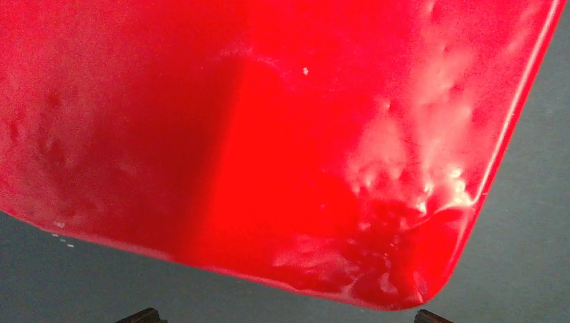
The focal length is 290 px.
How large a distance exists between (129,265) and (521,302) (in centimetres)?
23.2

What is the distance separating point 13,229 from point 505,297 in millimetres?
312

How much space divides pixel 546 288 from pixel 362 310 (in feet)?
0.316

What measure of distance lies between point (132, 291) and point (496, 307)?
0.221 metres

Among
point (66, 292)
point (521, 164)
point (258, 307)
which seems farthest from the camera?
point (66, 292)

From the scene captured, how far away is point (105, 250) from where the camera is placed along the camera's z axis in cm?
19.2

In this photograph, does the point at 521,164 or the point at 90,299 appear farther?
the point at 90,299

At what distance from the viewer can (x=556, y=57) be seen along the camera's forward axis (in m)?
0.134

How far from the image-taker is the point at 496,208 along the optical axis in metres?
0.149

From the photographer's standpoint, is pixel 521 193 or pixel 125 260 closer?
pixel 521 193

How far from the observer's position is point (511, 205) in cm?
14.8

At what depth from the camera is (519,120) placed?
0.141 meters

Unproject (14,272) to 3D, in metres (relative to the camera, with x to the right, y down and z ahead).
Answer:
(-0.195, 0.077, 0.207)

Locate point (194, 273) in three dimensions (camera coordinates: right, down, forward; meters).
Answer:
(-0.059, 0.069, 0.184)

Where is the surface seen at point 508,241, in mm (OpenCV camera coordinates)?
(116, 41, 151)

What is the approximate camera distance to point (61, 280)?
202mm

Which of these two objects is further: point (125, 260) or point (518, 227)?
point (125, 260)

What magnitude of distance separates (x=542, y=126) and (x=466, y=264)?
0.079 metres

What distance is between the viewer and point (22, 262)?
0.671ft

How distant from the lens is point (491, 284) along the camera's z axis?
0.156 meters

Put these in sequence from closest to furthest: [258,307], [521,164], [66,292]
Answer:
[521,164] → [258,307] → [66,292]

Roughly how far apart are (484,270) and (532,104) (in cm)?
8.8

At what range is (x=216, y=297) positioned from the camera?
185 millimetres
